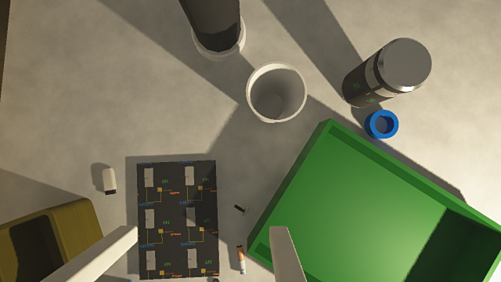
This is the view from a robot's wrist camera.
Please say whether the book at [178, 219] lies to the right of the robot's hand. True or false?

false

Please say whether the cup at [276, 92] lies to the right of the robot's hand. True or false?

true

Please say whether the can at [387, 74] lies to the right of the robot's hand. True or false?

true

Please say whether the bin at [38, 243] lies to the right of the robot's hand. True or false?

false

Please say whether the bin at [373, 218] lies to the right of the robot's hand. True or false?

true

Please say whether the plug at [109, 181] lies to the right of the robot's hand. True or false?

false

